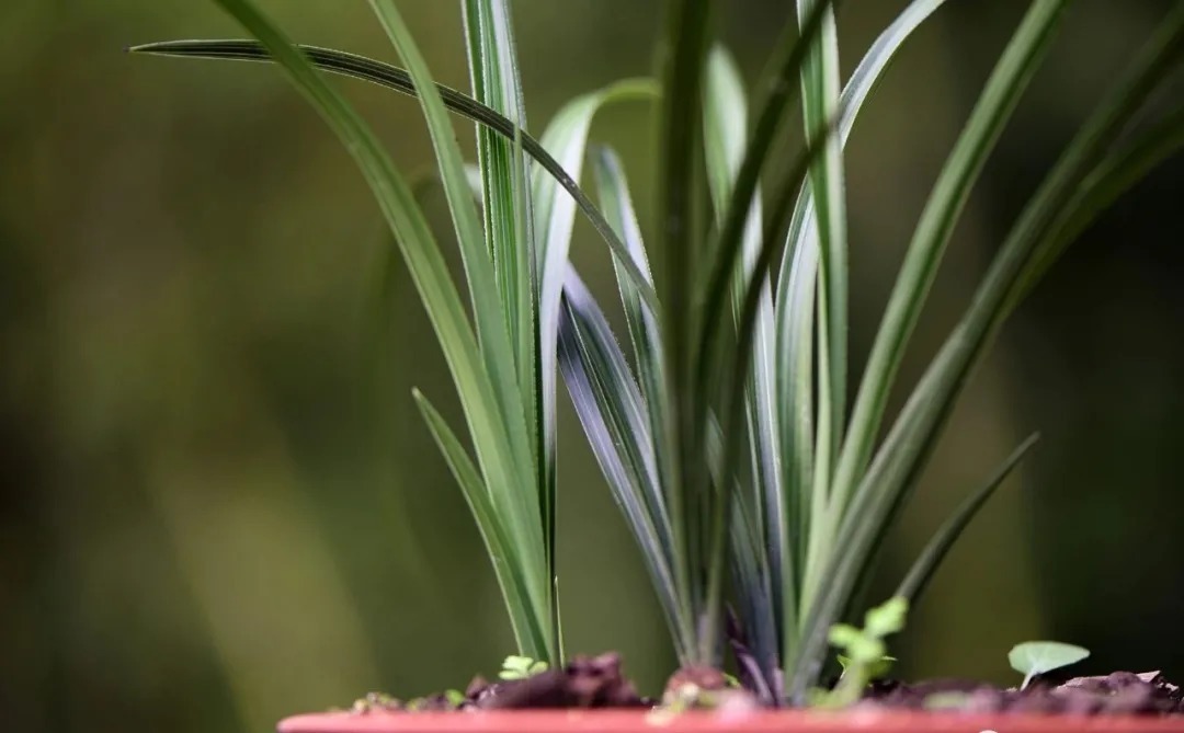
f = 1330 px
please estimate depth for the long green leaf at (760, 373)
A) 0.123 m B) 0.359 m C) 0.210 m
B
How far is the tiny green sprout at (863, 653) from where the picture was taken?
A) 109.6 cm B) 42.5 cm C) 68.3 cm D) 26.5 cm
D
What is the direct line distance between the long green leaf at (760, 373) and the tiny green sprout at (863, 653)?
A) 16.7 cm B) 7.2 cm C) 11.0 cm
C
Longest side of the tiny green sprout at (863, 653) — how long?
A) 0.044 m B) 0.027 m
B
